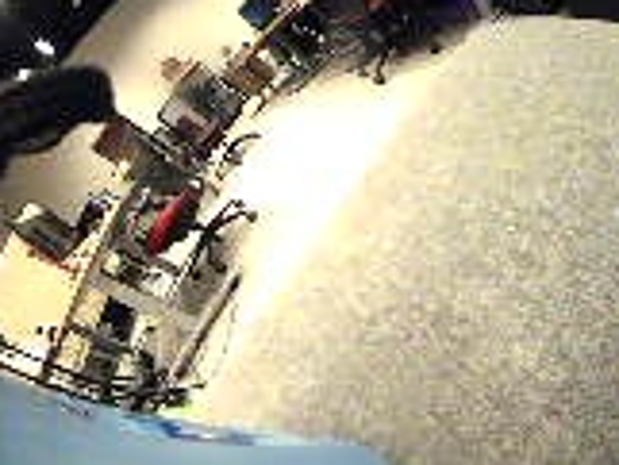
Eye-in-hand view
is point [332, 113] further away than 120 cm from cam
Yes.

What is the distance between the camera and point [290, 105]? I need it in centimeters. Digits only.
246.9

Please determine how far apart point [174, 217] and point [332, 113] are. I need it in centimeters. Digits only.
111.8

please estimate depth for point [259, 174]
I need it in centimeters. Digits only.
194.2

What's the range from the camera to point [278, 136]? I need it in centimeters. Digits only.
215.1

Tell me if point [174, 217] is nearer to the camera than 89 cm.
No.

